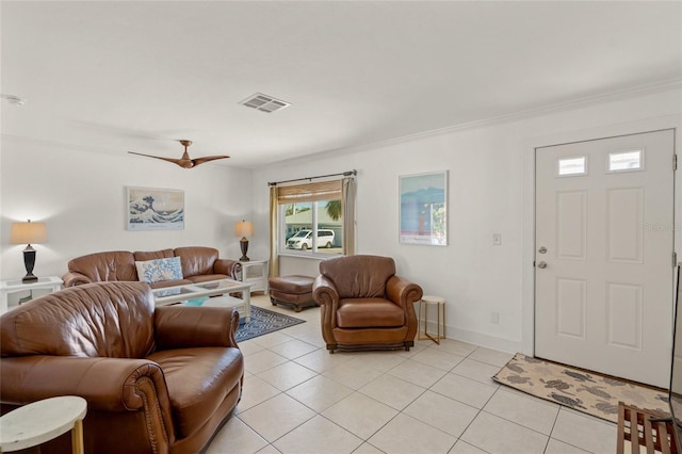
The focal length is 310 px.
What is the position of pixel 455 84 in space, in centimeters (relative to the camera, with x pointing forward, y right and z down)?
(252, 92, -114)

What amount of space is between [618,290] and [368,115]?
2.74 metres

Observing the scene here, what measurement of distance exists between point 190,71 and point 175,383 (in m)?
2.07

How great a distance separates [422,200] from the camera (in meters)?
3.88

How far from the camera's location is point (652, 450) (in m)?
1.21

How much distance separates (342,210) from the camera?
15.4ft

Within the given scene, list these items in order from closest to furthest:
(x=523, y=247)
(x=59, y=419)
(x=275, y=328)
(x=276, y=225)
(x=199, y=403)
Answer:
(x=59, y=419), (x=199, y=403), (x=523, y=247), (x=275, y=328), (x=276, y=225)

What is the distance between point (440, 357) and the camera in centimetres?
313

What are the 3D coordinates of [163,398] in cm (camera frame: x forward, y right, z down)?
(150, -85, 82)

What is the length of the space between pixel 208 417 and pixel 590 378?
300 cm

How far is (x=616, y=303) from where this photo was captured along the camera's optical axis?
2.69 meters

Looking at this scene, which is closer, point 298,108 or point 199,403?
point 199,403

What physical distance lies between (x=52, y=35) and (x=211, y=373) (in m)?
2.17

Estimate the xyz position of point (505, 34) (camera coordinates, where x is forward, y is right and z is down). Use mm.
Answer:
(1852, 971, -1134)

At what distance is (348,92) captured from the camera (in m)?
2.65

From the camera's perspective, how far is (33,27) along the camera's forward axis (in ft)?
5.75

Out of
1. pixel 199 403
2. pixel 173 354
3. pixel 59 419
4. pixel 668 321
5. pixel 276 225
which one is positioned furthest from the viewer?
pixel 276 225

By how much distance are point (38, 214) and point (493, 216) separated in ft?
18.6

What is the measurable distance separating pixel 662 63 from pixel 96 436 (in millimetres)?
3993

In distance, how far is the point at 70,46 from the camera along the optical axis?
6.37 feet

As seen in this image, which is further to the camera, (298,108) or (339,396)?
(298,108)

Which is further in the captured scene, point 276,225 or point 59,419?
point 276,225

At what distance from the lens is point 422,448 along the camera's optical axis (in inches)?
73.5
